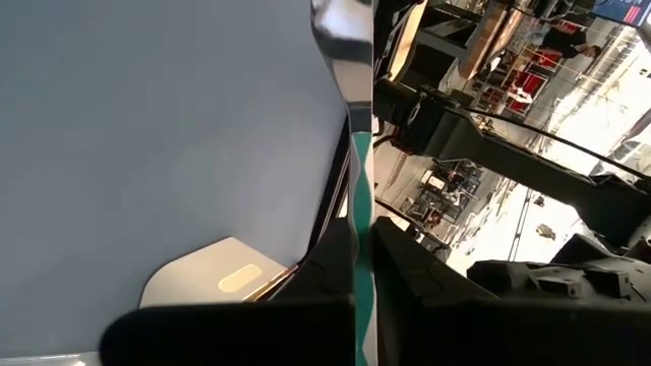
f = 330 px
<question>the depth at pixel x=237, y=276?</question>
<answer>From the viewpoint of this photo, pixel x=237, y=276 is 12.6 inches away.</answer>
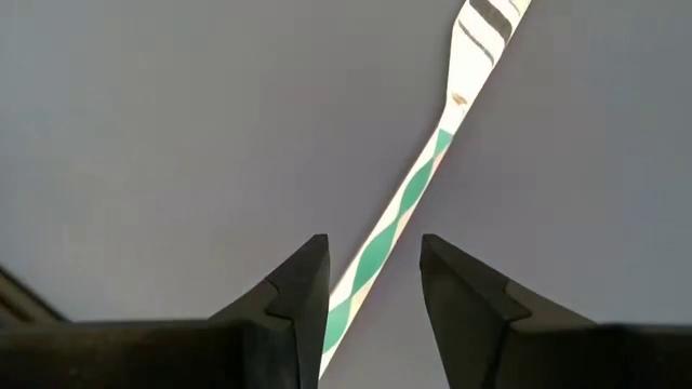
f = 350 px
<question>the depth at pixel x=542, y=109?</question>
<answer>From the viewpoint of this photo, pixel x=542, y=109 is 4.8 inches away.</answer>
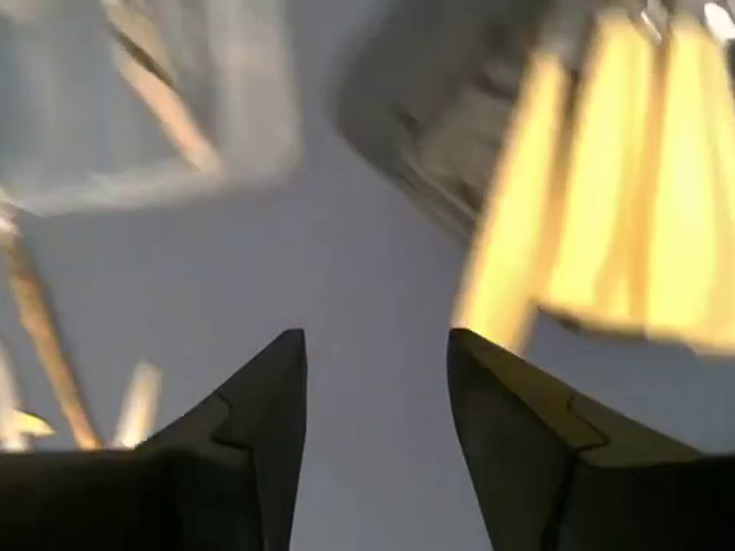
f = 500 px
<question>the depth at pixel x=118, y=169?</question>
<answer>From the viewpoint of this photo, pixel x=118, y=169 is 12.2 inches away.</answer>
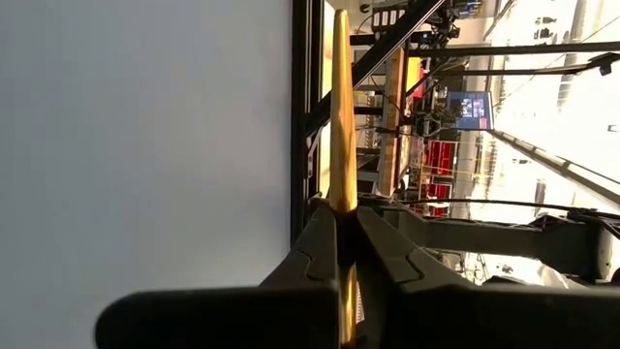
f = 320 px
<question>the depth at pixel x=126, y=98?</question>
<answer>From the viewpoint of this photo, pixel x=126, y=98 is 7.9 inches away.</answer>
